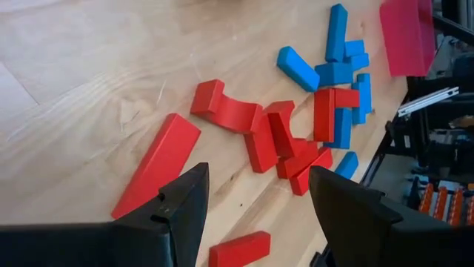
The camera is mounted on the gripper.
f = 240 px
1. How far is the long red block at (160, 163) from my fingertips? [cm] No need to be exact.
11 centimeters.
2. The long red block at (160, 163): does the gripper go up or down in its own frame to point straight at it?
Down.
